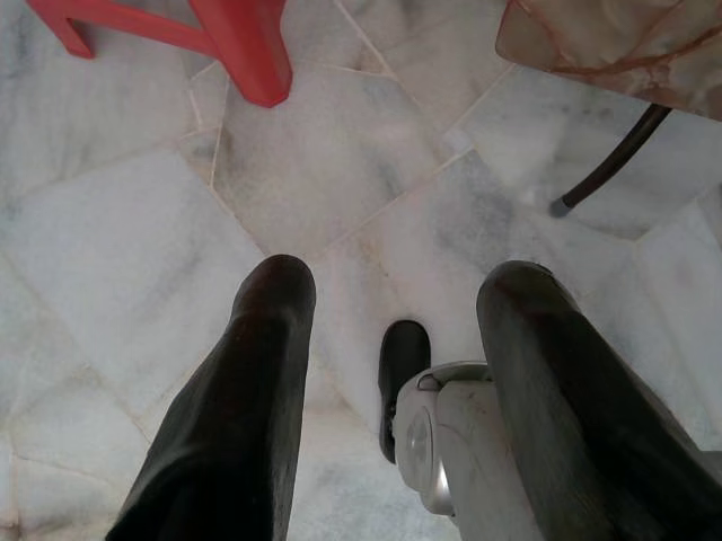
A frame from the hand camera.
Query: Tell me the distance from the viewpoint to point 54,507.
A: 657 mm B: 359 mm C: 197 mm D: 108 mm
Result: A
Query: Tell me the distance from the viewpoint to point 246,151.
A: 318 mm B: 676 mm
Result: B
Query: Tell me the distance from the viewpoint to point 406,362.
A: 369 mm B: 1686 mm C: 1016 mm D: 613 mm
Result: D
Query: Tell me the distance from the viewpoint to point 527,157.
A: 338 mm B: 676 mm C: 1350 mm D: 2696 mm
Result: B
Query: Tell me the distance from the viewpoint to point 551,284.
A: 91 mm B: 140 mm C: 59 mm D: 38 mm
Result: A
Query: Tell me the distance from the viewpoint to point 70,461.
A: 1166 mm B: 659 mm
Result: B
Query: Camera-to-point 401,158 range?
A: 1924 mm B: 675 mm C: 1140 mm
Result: B
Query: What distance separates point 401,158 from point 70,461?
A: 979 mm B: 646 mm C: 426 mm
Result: B
